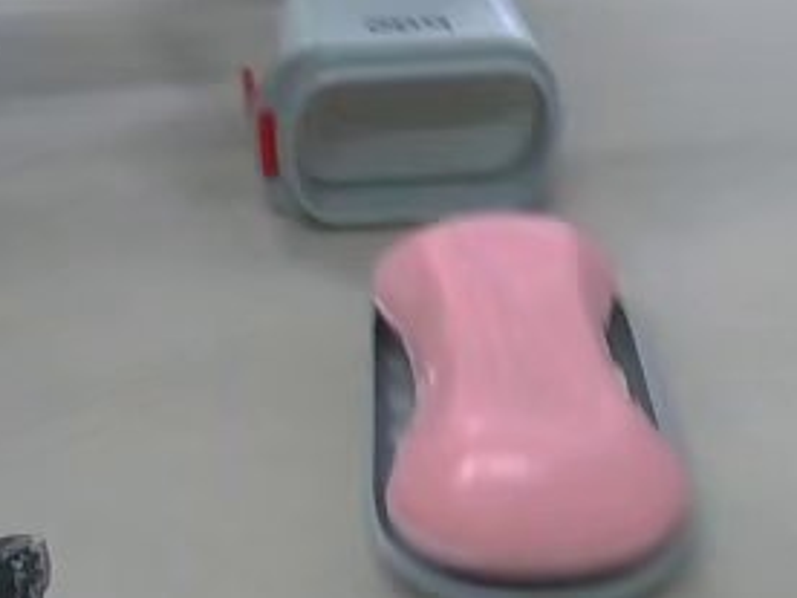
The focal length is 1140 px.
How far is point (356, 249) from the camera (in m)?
0.268
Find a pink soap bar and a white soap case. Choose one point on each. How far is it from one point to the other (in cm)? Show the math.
Pink soap bar: at (535, 469), depth ≈ 18.1 cm
White soap case: at (408, 99), depth ≈ 26.1 cm
Difference in the image plane ≈ 8.6 cm
Depth difference = 26.1 − 18.1 = 8.0 cm
Straight-line distance = √(difference in the image plane² + depth difference²) = √(8.6² + 8.0²) = 11.7 cm
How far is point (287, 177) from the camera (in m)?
0.269
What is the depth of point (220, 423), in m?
0.222
